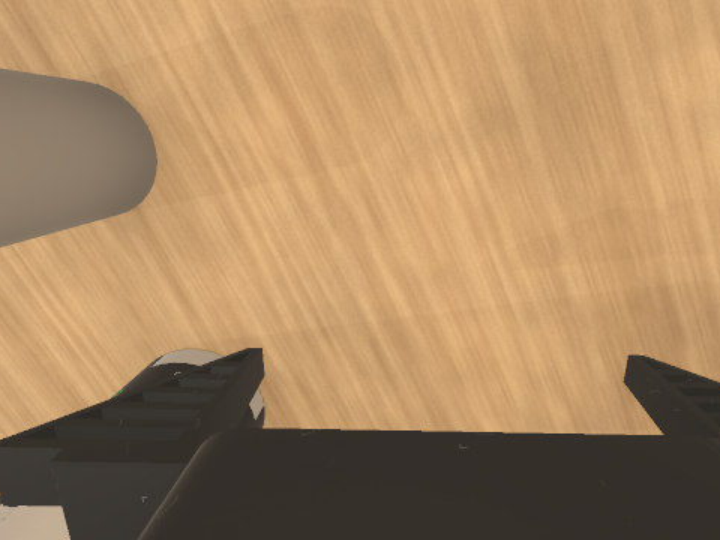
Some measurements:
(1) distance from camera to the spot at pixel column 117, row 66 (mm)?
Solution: 161 millimetres
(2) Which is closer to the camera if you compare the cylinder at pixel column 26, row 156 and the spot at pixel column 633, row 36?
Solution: the cylinder at pixel column 26, row 156
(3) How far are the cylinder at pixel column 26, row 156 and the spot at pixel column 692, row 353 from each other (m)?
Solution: 0.224 metres
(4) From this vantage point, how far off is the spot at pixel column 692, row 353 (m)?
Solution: 0.165 metres
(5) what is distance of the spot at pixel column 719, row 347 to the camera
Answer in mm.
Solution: 163 millimetres
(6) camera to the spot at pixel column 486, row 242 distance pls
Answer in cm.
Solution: 16.2 centimetres
